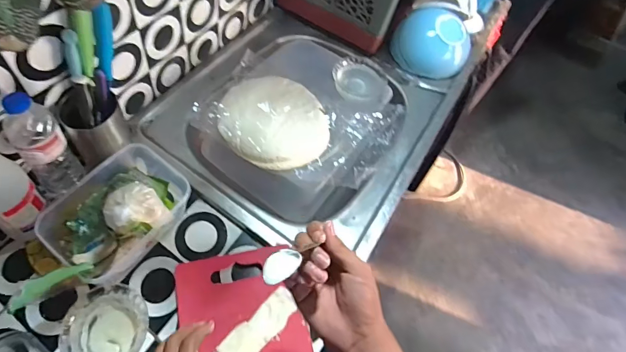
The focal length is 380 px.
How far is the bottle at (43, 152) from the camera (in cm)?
57.4
